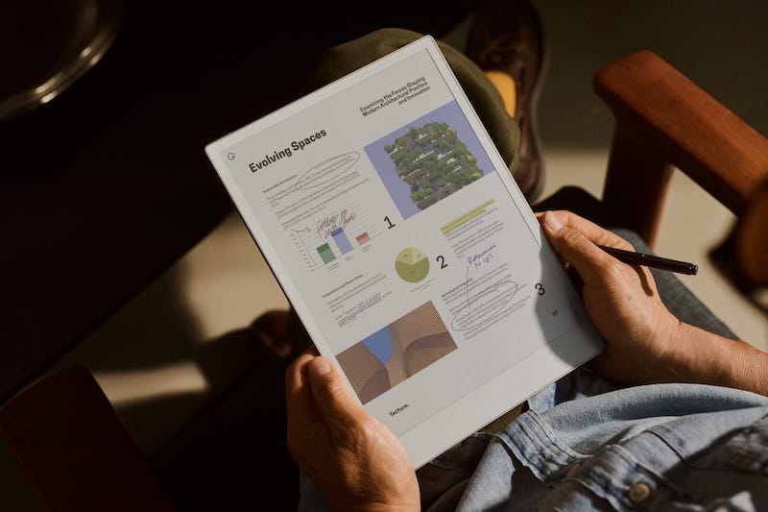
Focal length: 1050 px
Prompt: How far is it from the black stylus located at (651, 260) over to the tablet located at (409, 247)? Use mm.
Response: 180

Prompt: check: width of the tablet located at (409, 247) < 96 millimetres? (yes/no)
Response: no

Prompt: how long the tablet located at (409, 247) is? Use mm.
Response: 268

Prompt: To grasp the black stylus located at (651, 260), what opening width is needed? Use mm.
Response: 9

